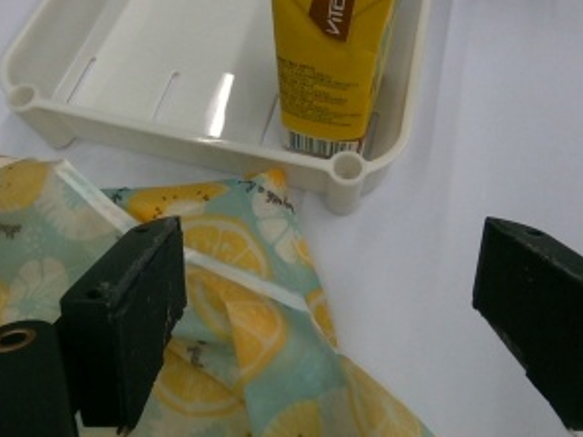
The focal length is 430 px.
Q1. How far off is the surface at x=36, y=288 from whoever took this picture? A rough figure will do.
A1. Depth: 7 inches.

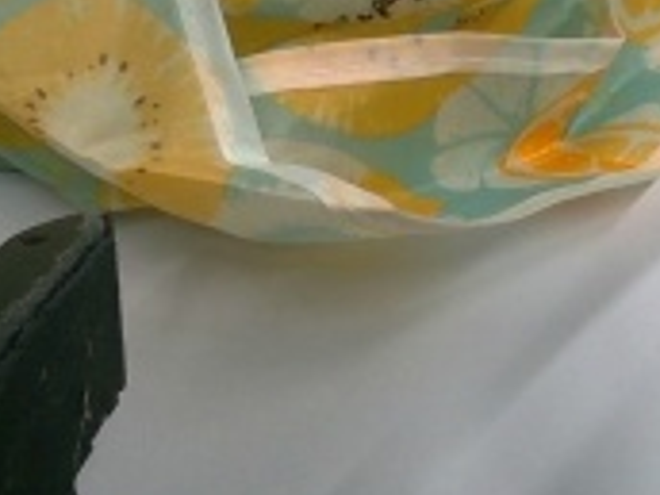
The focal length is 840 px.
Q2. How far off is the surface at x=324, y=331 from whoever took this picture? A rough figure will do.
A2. Depth: 7 inches.

